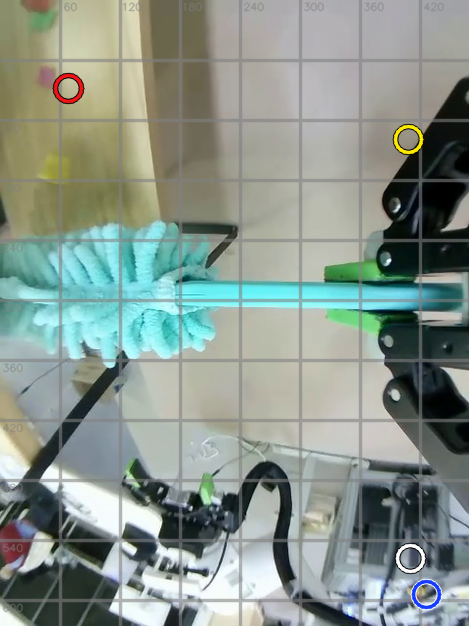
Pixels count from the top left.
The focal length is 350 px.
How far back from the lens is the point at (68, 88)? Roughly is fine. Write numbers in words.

eight inches

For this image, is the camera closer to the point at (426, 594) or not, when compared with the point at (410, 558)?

yes

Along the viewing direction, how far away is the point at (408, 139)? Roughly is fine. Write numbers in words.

twelve inches

